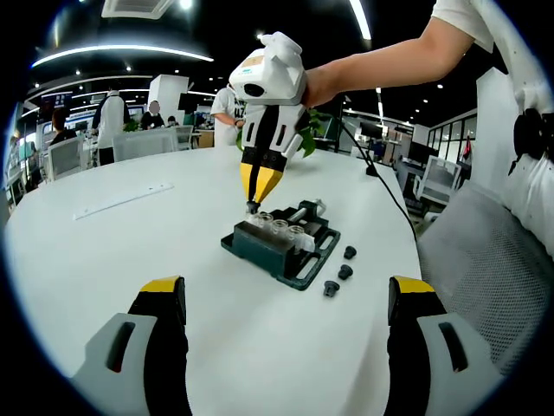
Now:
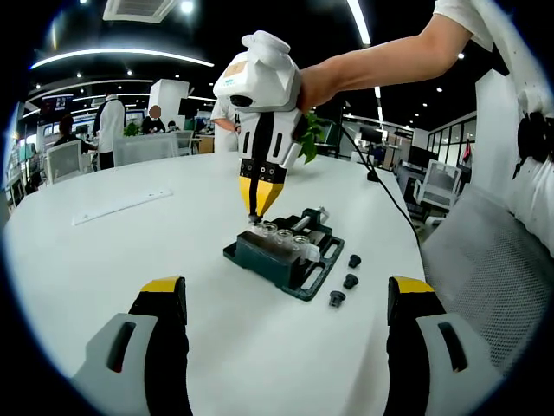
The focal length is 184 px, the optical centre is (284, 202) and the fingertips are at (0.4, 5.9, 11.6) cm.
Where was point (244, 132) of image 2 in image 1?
[249, 122]
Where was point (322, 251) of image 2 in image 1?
[318, 242]
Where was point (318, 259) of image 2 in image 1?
[313, 249]
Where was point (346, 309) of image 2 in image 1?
[341, 299]
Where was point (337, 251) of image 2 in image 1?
[332, 243]
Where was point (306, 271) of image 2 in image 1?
[302, 261]
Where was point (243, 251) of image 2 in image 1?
[240, 241]
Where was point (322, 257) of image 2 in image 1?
[317, 248]
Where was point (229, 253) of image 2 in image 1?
[227, 243]
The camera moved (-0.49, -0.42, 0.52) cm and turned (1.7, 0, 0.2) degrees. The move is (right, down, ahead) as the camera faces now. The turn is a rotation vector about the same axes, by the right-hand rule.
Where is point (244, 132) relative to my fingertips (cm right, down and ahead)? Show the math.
In image 1: (249, 122)
Lens distortion: small
Corrected for the turn = (249, 122) rotated by (-1.7, 0, -0.2) degrees = (249, 129)
Disparity in x = 249 - 244 = 5 px, too small to triangulate
Estimated depth ~ 21.9 cm
Right of the camera ~ -5.2 cm
Down from the camera ~ -9.0 cm
From the fingertips = (right, down, depth) - fingertips = (-5.2, -9.0, 21.9) - (0.4, 5.9, 11.6) = (-5.6, -14.9, 10.3) cm
Is that point where the fingertips would close? no
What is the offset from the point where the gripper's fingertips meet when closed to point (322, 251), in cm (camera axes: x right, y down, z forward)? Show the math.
In image 1: (318, 242)
Lens distortion: small
Corrected for the turn = (318, 242) rotated by (-1.7, 0, -0.2) degrees = (318, 248)
Disparity in x = 318 - 322 = -4 px, too small to triangulate
Estimated depth ~ 26.9 cm
Right of the camera ~ 5.7 cm
Down from the camera ~ 7.5 cm
From the fingertips = (right, down, depth) - fingertips = (5.7, 7.5, 26.9) - (0.4, 5.9, 11.6) = (5.3, 1.6, 15.3) cm
Is that point where the fingertips would close? no
